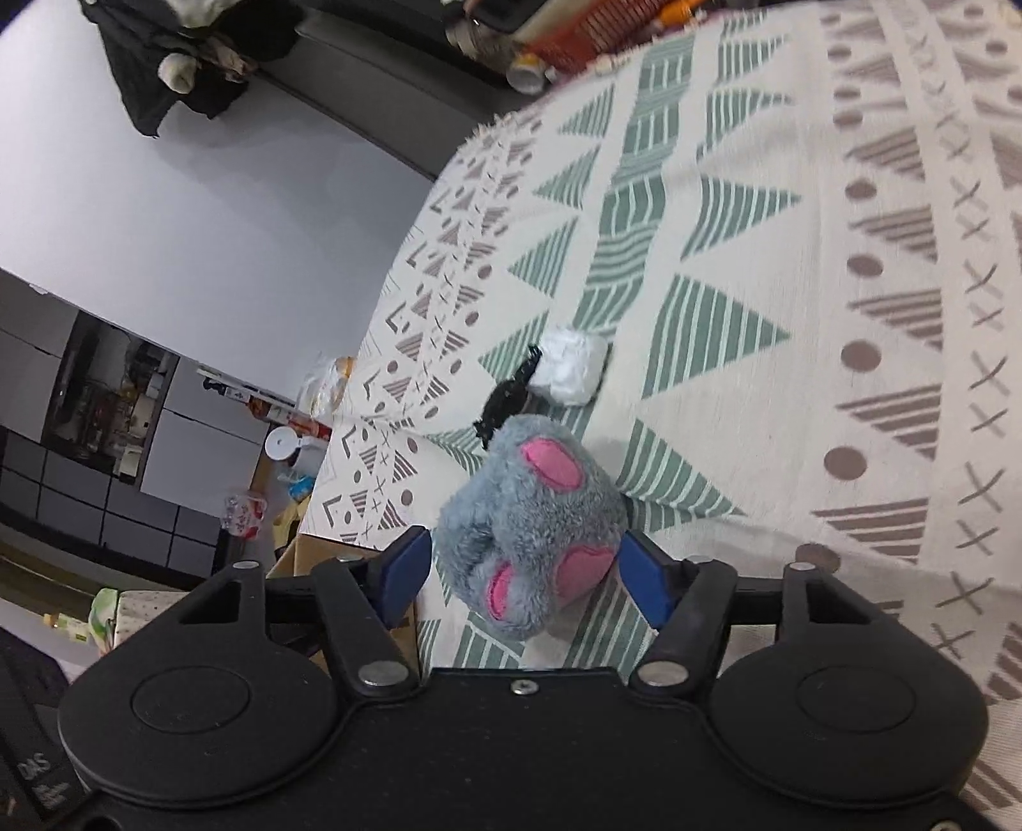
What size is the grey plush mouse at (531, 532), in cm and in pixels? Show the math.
Actual span ≈ 7.2 cm
Edges: (470, 477), (593, 588)
Span in pixels = √((593 - 470)² + (588 - 477)²) = 166 px
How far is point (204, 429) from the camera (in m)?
2.100
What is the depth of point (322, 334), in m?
1.365
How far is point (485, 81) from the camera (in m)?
0.598
